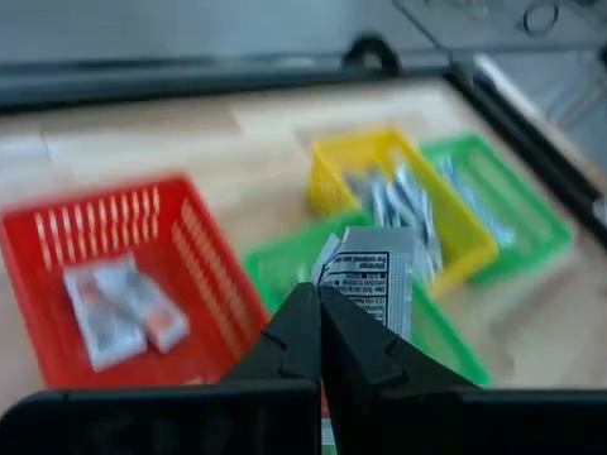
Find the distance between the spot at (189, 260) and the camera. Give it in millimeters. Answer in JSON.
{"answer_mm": 282}

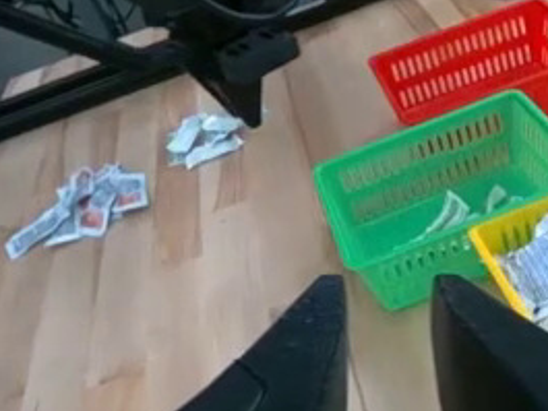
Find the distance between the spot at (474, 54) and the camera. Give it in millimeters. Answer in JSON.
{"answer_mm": 544}

